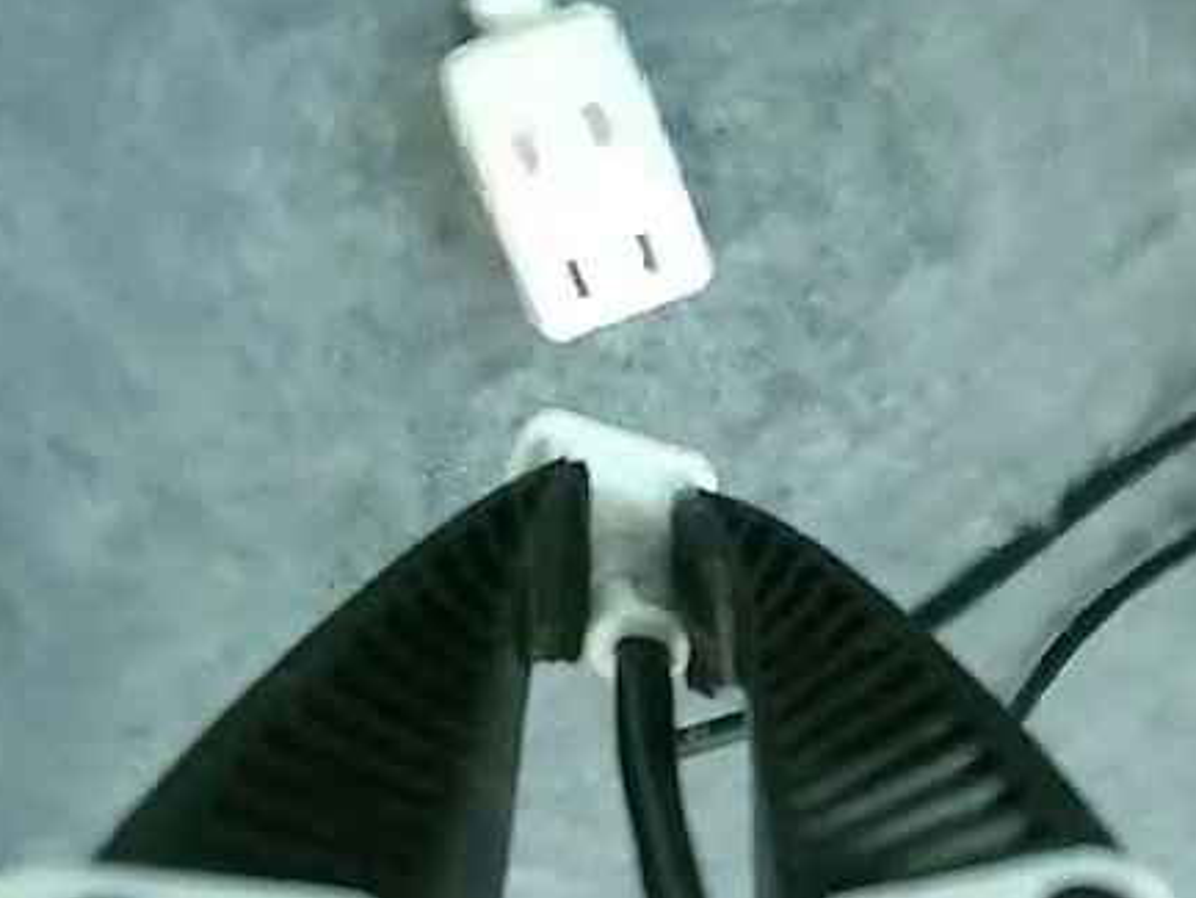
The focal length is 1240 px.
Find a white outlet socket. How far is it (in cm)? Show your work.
Pixel: (573, 178)
Opposite edges: (474, 184), (659, 111)
Size in the image = √((659 − 474)² + (184 − 111)²) = 199 px
Physical size ≈ 3.1 cm
Distance from the camera = focal length × physical size / size in the image = 1240 × 3.1 / 199 = 19.3 cm
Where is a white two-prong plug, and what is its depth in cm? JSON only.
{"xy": [609, 531], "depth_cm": 12.8}
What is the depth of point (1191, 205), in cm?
23.2
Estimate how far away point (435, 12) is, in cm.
20.1
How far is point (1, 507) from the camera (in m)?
0.21
